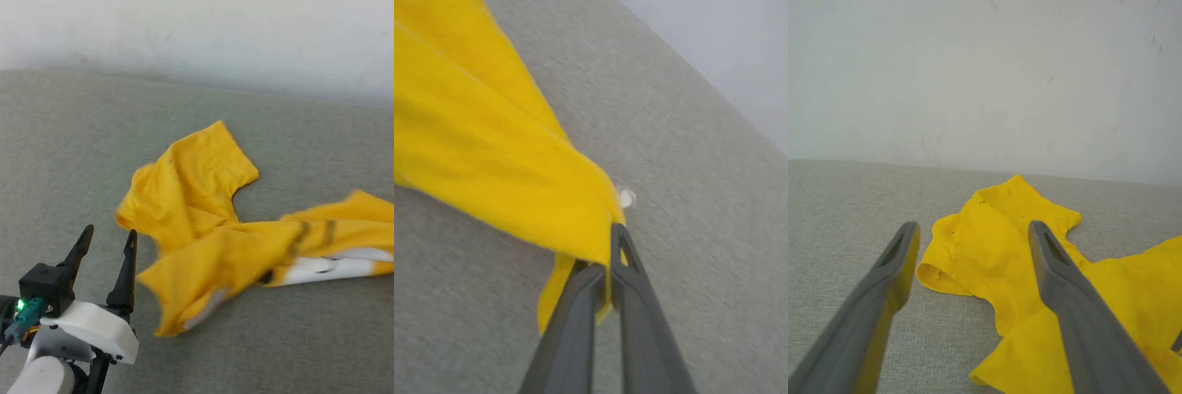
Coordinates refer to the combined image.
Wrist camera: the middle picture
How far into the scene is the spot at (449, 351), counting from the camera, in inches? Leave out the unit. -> 4.8
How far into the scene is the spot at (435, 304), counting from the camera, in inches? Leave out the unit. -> 5.0
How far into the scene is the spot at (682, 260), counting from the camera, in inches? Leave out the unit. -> 7.2
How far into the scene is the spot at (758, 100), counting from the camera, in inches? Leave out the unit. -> 14.9
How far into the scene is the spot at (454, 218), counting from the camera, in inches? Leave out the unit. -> 5.4
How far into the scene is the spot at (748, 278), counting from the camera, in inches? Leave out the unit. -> 8.0
